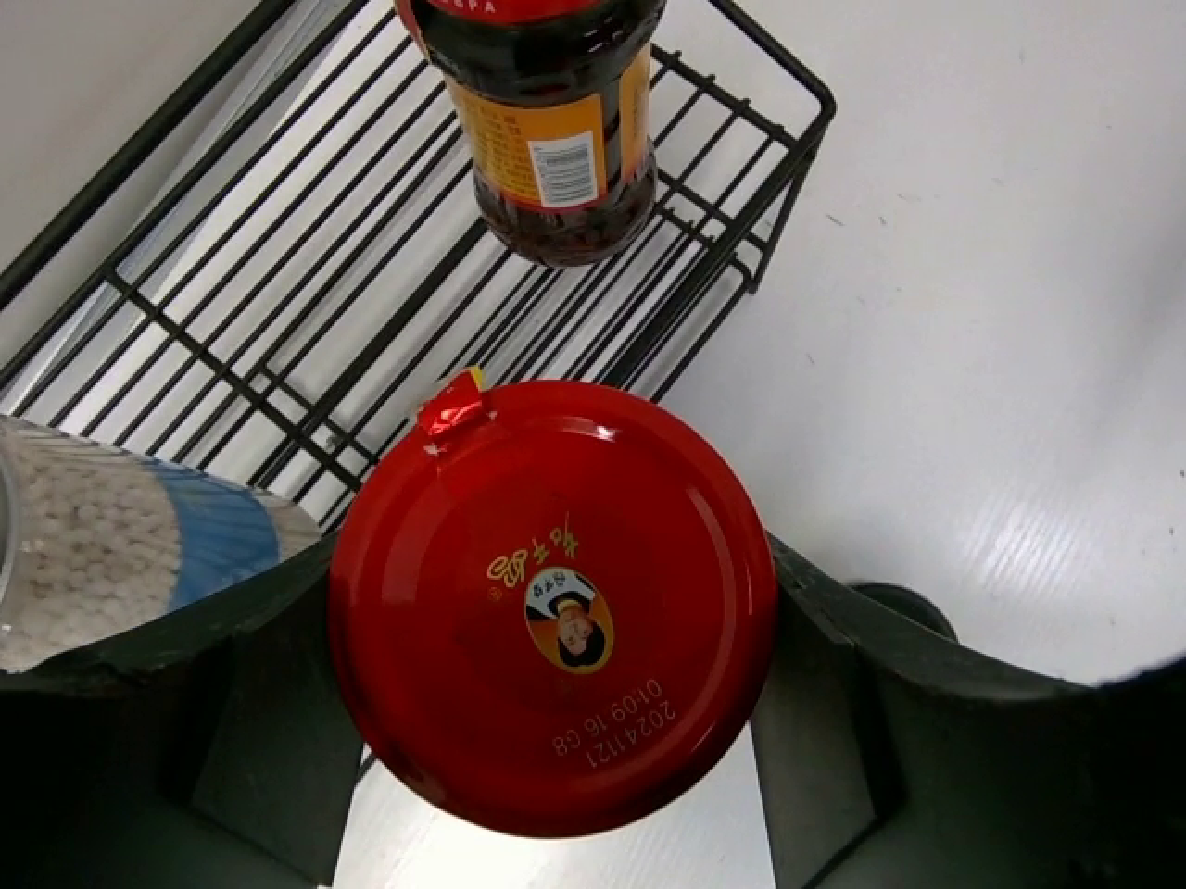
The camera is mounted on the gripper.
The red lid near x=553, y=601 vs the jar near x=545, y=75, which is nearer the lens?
red lid
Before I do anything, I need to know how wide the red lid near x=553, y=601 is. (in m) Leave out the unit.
0.065
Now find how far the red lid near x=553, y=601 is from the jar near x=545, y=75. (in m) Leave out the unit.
0.127
